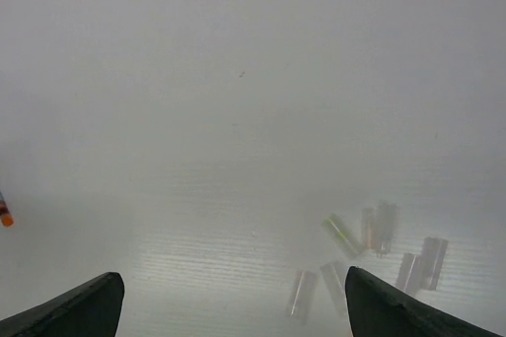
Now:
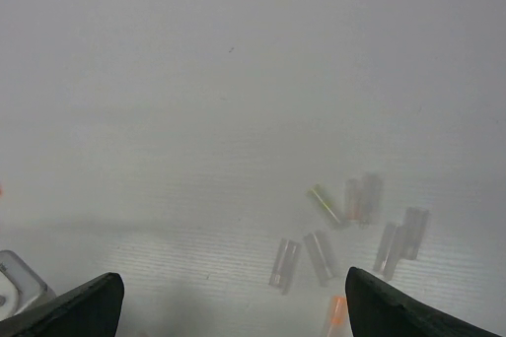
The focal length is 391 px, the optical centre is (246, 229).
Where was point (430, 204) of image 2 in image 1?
[449, 233]
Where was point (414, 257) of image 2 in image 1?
[434, 288]
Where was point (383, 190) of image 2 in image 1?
[400, 219]
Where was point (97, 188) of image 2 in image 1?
[110, 217]
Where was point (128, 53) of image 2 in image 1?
[138, 79]
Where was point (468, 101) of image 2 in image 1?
[485, 127]
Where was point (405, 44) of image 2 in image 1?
[420, 68]
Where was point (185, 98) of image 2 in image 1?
[197, 124]
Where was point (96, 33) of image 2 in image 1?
[104, 57]
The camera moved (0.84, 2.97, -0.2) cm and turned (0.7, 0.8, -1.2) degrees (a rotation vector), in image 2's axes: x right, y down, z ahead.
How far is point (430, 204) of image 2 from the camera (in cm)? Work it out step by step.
Match in image 1: (449, 233)
Lens distortion: small
Without the rotation = (449, 233) rotated by (-0.7, -0.8, 1.2) degrees = (442, 242)
Shift in y = 242 − 204 = 38 px
Pixels from centre = 242 − 229 = 13 px
Depth = (focal length × move down − pixels from centre × move ahead) / shift = (391 × 2.97 − 13 × (-0.2)) / 38 = (1161.27 − (-2.6)) / 38 = 1163.87 / 38 = 30.6 cm
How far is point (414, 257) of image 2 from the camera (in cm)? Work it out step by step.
Match in image 1: (434, 288)
Lens distortion: small
Without the rotation = (434, 288) rotated by (-0.7, -0.8, 1.2) degrees = (426, 296)
Shift in y = 296 − 257 = 39 px
Pixels from centre = 296 − 229 = 67 px
Depth = (focal length × move down − pixels from centre × move ahead) / shift = (391 × 2.97 − 67 × (-0.2)) / 39 = (1161.27 − (-13.4)) / 39 = 1174.67 / 39 = 30.1 cm
